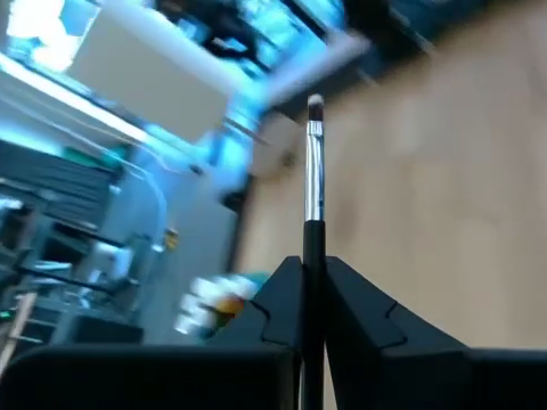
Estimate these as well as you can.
- Give me the range from the camera to point x=38, y=302. A rough figure will do. Write numbers in words.
- Two hundred fifty-nine centimetres.
- Find the distance between point x=496, y=280 and the thin dark brush seen at x=312, y=182. A rough figure will do. Write numbers in words.
- Thirty-five centimetres.
- Point x=149, y=227 — depth? A rough figure will do. Write numbers in words.
- Three hundred fifty-eight centimetres.
- Point x=149, y=227 to point x=248, y=214, how far? A rough figure will do. Write numbers in words.
- Three hundred four centimetres.
- Does point x=150, y=211 or the thin dark brush seen at x=312, y=182 sit farther from the camera?
- Point x=150, y=211.
- how much further back is point x=248, y=214 compared to point x=496, y=280
A rough figure will do. Write numbers in words.
- Forty-one centimetres.
- Is point x=443, y=249 nearer the camera than point x=184, y=100 is?
- Yes.
- Point x=150, y=211 is how far from point x=184, y=100? A rough figure will do. Write numbers in words.
- Three hundred thirty-three centimetres.
